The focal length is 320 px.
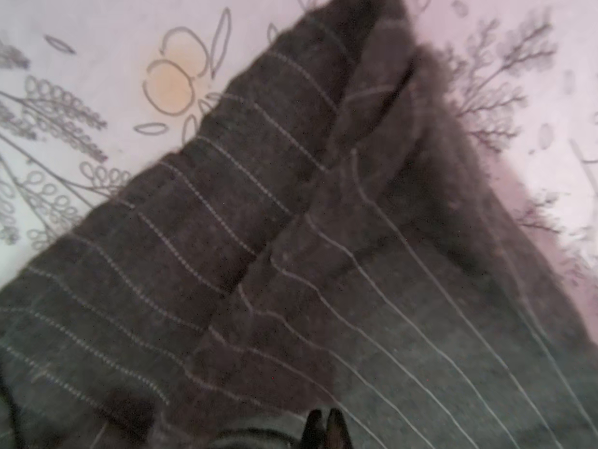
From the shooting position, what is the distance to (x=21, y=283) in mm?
79

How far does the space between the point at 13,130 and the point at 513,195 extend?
132mm

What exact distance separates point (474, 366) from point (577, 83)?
85 mm

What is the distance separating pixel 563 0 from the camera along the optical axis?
8.5cm

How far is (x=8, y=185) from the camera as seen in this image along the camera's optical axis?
0.257 feet

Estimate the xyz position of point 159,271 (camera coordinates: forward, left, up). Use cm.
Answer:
(7.7, 3.2, -1.0)

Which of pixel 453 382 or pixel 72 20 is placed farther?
pixel 453 382

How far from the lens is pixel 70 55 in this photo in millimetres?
74

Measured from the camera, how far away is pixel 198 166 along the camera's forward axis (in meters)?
0.076

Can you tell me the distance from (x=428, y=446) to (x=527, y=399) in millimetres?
35

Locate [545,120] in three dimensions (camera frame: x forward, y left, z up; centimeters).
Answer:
(9.4, -7.5, 2.9)

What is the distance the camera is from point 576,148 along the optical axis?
98mm

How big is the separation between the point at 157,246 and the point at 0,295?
0.037m

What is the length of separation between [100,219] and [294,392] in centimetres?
6.5

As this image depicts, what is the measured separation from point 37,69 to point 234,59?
0.130 ft

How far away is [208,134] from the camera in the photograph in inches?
2.98

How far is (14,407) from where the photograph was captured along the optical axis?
8.4 centimetres

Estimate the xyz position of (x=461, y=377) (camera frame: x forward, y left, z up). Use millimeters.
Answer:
(92, -49, -43)

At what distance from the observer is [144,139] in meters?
0.080
